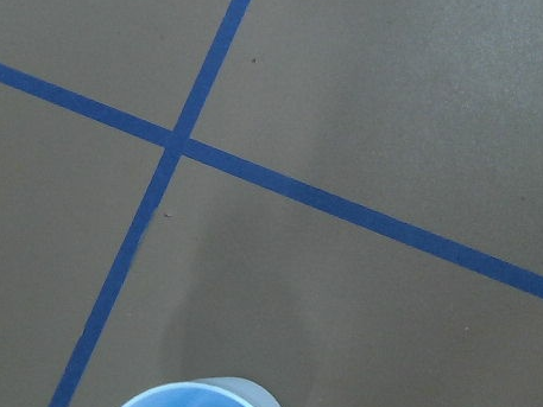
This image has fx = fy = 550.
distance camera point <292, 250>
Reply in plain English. The estimated depth of point <292, 250> from the camera is 11.0 inches.
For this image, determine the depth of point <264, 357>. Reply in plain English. Looking through the camera, point <264, 357> is about 10.7 inches away.
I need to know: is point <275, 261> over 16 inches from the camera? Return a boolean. False
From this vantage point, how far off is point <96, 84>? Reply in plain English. Seen from the camera, point <96, 84> lies at a depth of 12.1 inches.
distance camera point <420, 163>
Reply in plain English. The camera sees point <420, 163> at a depth of 11.0 inches.
